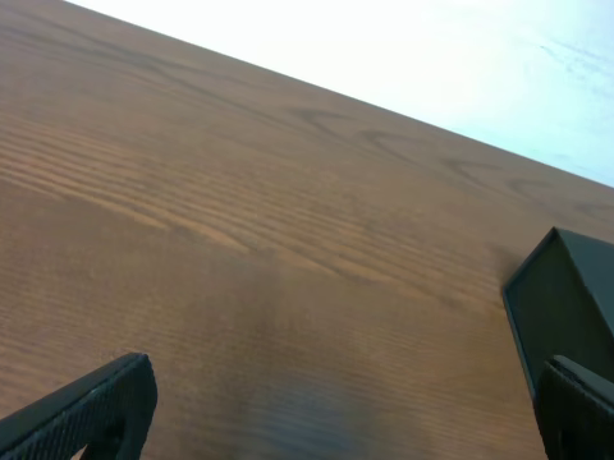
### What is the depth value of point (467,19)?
52.8 cm

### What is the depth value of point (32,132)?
36.4 cm

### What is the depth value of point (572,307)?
27.6 cm

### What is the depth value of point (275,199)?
38.1 cm

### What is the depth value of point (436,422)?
26.0 cm

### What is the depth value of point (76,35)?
50.9 cm

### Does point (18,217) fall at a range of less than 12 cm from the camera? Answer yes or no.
no

